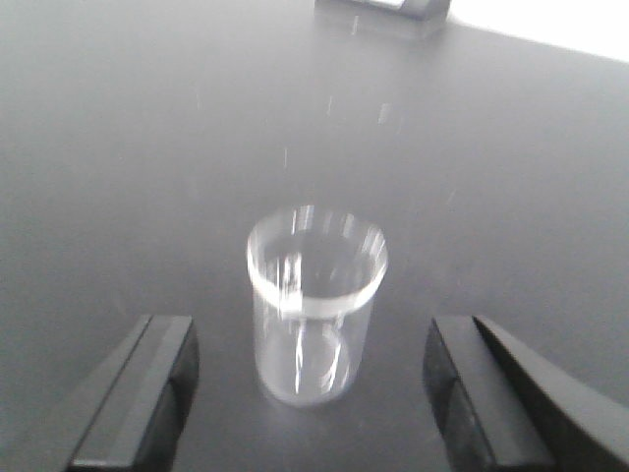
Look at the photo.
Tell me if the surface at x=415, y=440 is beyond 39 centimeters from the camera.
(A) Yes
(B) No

B

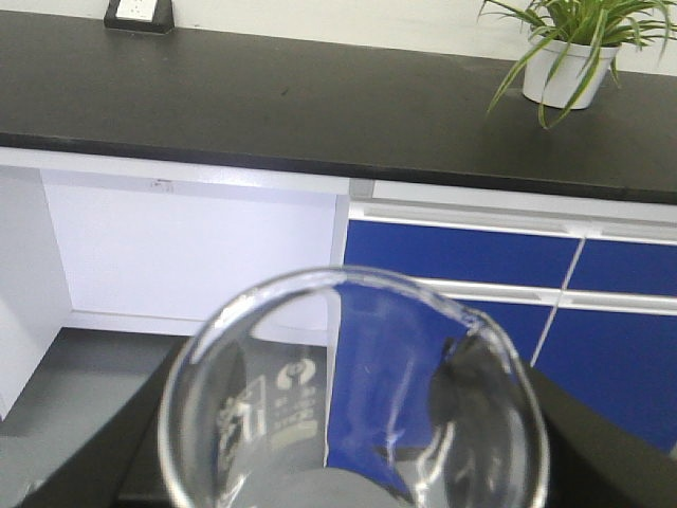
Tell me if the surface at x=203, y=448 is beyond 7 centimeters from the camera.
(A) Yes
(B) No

A

